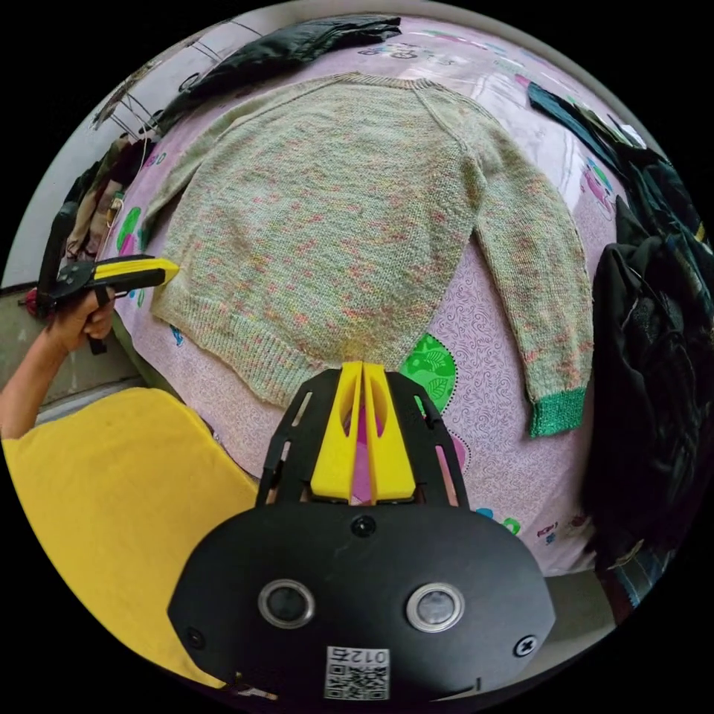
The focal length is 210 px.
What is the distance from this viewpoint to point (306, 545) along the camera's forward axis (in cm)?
3.9

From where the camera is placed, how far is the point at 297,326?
6.44 inches

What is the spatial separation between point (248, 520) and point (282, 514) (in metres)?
0.010

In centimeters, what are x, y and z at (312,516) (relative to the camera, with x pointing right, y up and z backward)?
(-1.2, -4.0, -4.6)

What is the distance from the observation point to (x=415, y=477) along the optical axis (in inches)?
2.44

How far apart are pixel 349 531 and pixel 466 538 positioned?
3.1 centimetres

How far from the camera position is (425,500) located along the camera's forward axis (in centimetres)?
5.5

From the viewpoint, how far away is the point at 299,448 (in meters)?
0.070

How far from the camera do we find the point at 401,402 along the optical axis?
0.091 meters

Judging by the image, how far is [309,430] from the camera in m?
0.077

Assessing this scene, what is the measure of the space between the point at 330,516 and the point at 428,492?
0.104 ft

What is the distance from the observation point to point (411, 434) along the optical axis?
7.7 cm

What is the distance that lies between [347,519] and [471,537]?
0.034m

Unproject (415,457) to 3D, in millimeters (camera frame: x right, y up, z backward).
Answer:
(20, -33, -68)

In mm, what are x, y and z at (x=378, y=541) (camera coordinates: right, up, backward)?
(5, -44, -41)

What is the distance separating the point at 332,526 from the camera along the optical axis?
0.044 meters

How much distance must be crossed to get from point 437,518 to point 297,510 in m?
0.038
